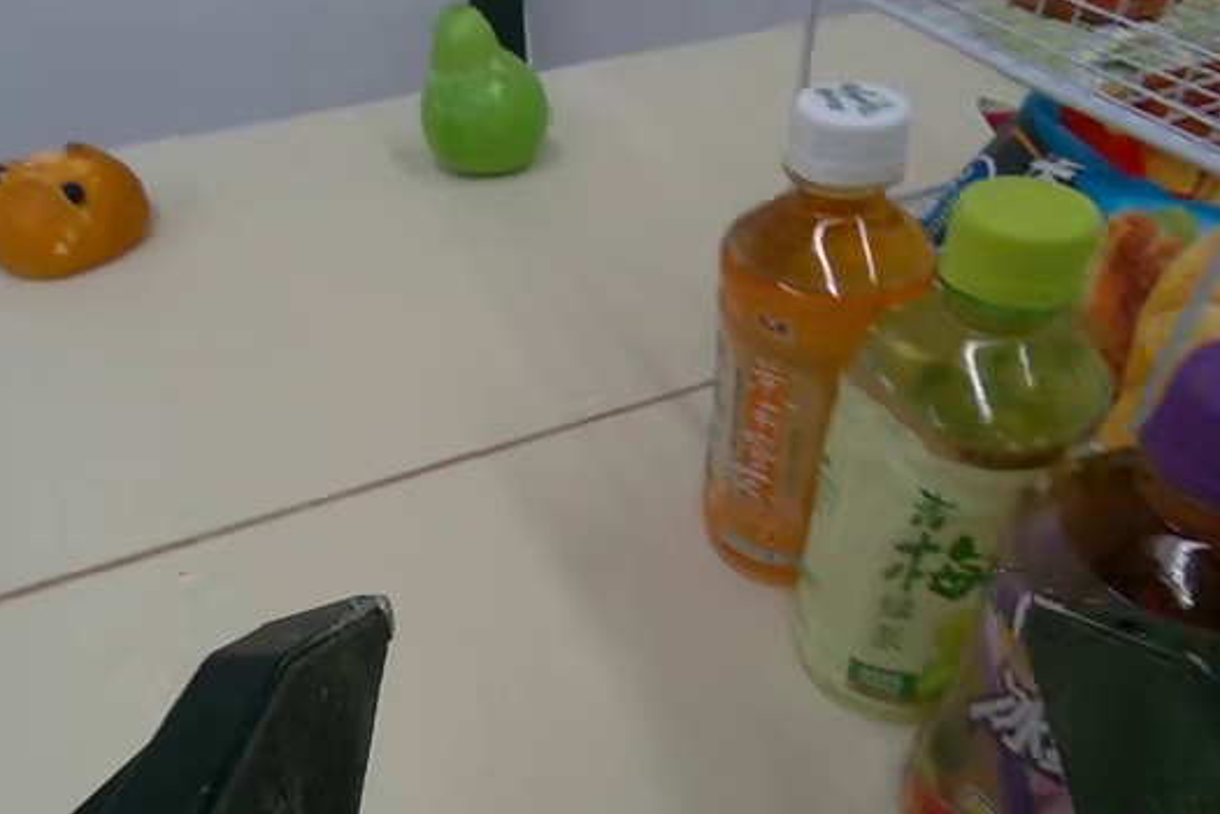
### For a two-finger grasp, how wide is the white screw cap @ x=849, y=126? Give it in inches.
1.2 inches

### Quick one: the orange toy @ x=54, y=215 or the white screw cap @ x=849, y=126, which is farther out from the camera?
The orange toy

